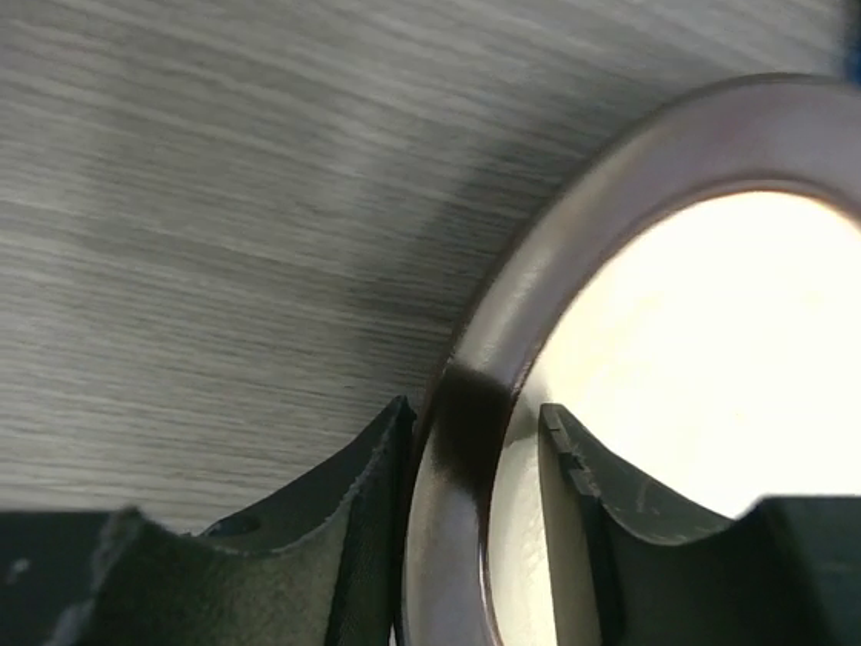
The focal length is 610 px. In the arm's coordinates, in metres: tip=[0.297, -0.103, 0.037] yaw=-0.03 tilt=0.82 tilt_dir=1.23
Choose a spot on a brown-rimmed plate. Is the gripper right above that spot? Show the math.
Brown-rimmed plate: at (738, 340)
Going straight down, the gripper lands at: (480, 417)
Offset right in the image ≈ 0.076 m
Offset up in the image ≈ 0.016 m
Image right, in the arm's axes = (cos(yaw), sin(yaw)) = (cos(-0.03), sin(-0.03)) = (1.000, -0.030)
Image up, in the arm's axes = (-sin(yaw), cos(yaw)) = (0.030, 1.000)
Move = offset right * image right + offset up * image up = 0.076 * (1.000, -0.030) + 0.016 * (0.030, 1.000) = (0.076, 0.014) m
Goal = tip + move = (0.297, -0.103) + (0.076, 0.014) = (0.373, -0.089) m
Distance to move = sqrt(0.076^2 + 0.014^2) = 0.077 m
Lined up (within 0.02 m)? 0.077 >= 0.02, so no
